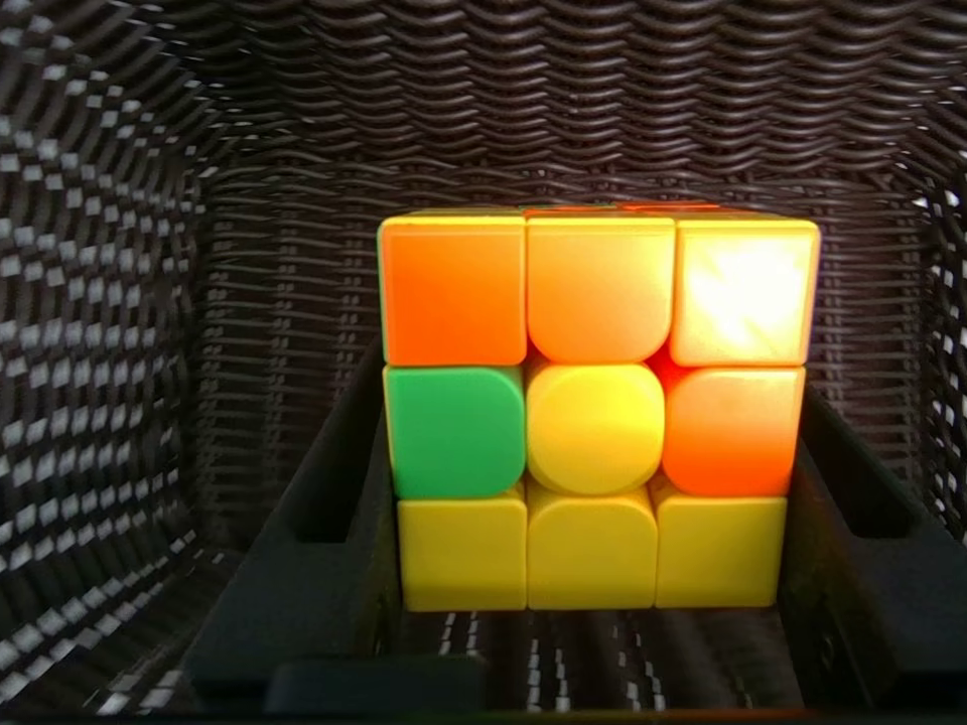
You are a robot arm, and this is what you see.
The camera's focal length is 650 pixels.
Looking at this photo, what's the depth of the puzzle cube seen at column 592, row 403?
9.3 cm.

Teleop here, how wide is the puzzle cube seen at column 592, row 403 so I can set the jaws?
2.0 cm.

